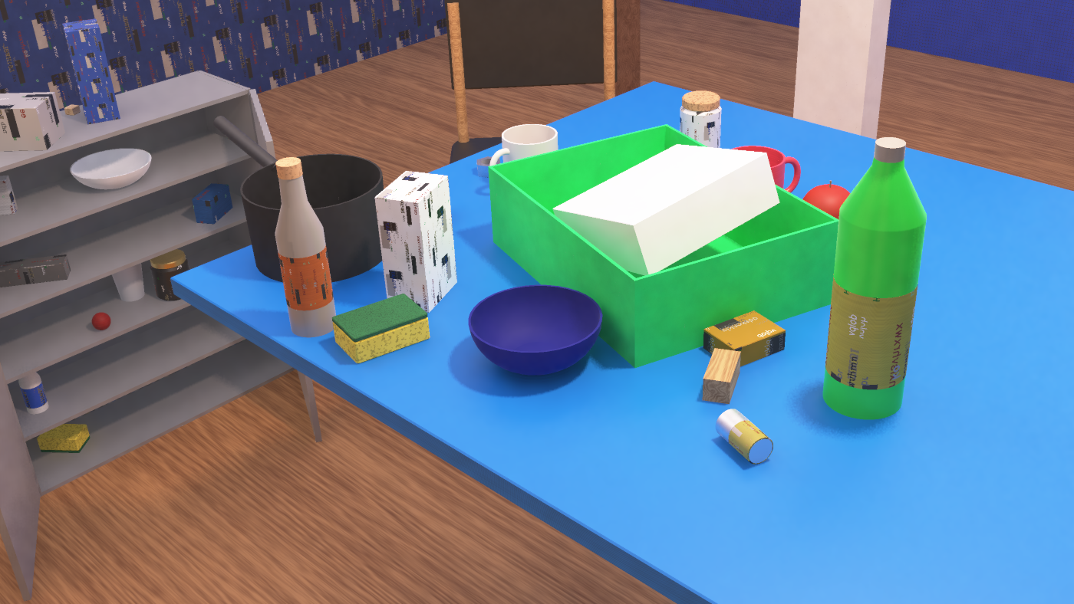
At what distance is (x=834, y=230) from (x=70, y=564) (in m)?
1.71

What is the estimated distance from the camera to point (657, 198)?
1.47 metres

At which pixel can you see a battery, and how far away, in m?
(744,436), 1.236 m

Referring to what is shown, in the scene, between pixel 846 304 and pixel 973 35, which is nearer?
pixel 846 304

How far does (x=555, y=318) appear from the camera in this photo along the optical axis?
148.2cm

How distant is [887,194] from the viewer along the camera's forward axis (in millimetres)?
1187

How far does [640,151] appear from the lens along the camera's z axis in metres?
1.78

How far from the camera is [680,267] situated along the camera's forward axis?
1.38 metres

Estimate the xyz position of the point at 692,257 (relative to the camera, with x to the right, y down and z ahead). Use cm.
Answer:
(21.8, -6.2, 165.0)

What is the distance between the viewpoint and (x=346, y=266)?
5.368 feet

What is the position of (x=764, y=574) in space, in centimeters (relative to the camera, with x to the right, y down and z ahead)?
(21.3, 25.5, 109.6)

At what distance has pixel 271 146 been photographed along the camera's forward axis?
2.34 metres

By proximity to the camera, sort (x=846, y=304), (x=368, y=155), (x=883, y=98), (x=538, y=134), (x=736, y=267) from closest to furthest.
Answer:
1. (x=846, y=304)
2. (x=736, y=267)
3. (x=538, y=134)
4. (x=368, y=155)
5. (x=883, y=98)

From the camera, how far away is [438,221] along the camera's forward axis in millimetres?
1537

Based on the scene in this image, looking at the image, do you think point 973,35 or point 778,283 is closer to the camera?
point 778,283

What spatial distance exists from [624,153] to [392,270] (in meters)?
0.43

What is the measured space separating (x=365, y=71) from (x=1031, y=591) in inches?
170.63

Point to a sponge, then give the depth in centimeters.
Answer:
(380, 328), 144.7 centimeters

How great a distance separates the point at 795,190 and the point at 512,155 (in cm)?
44.8
